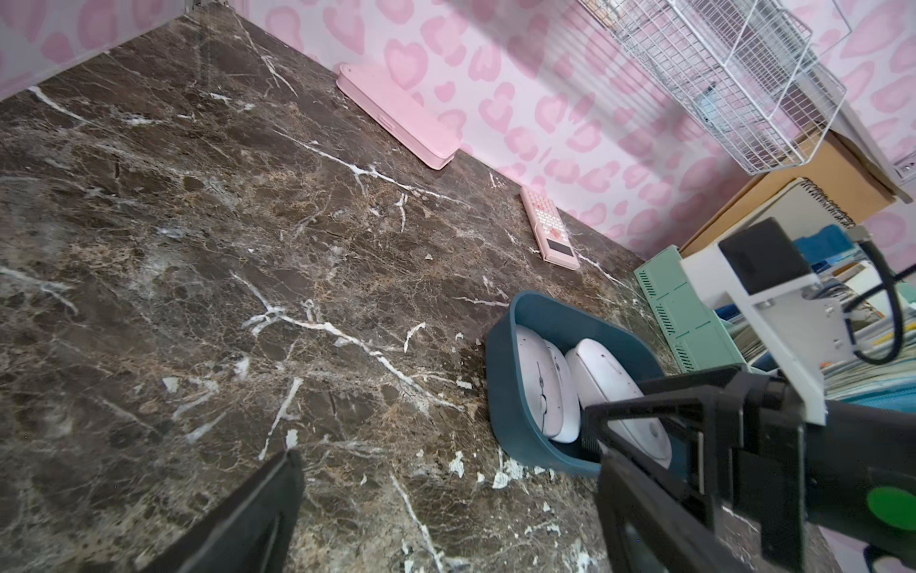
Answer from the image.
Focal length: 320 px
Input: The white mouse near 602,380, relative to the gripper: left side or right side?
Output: right
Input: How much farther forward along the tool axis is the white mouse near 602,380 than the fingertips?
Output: 10.7cm
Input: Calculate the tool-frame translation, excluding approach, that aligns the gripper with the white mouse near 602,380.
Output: 10.7cm right / 6.7cm down
